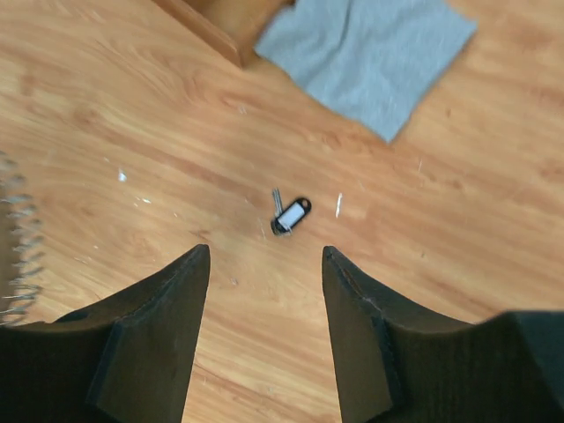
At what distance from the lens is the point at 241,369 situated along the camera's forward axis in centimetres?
37.6

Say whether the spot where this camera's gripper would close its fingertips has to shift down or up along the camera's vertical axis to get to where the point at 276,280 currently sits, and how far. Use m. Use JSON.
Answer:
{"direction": "down", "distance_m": 0.060}

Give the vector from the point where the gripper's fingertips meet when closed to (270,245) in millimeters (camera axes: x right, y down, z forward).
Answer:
(-3, 21, 237)

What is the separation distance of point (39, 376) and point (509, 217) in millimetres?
439

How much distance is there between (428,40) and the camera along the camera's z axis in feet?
1.239

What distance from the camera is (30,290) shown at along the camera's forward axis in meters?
0.391

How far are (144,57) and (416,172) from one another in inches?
13.74

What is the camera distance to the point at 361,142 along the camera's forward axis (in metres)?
0.392

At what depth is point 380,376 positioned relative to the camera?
0.219 feet

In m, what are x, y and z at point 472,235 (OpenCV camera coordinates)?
(0.215, 0.029, 0.378)

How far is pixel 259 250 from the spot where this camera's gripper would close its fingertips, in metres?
0.239

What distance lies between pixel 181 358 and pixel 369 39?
0.380 meters

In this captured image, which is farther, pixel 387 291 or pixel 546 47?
pixel 546 47

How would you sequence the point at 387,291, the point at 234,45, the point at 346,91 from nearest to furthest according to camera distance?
the point at 387,291 < the point at 234,45 < the point at 346,91

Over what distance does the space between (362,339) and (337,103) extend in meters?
0.340

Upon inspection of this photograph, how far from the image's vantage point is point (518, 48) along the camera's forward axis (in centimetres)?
39.3

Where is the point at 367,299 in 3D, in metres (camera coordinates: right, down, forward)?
(0.022, 0.023, 0.088)

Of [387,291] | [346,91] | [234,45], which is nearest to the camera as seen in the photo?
[387,291]

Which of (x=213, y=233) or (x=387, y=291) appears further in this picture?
(x=213, y=233)

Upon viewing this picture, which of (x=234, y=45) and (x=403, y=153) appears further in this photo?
(x=403, y=153)

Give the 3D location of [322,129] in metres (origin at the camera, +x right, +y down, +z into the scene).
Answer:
(0.050, -0.091, 0.395)

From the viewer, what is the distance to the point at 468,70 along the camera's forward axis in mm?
393

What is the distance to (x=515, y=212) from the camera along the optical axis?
0.378 meters

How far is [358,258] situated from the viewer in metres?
0.381

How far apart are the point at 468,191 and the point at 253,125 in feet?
0.836

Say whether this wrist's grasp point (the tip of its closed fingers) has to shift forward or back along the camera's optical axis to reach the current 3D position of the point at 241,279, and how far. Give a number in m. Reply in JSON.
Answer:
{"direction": "forward", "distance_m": 0.235}

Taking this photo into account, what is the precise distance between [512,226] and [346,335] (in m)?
0.367
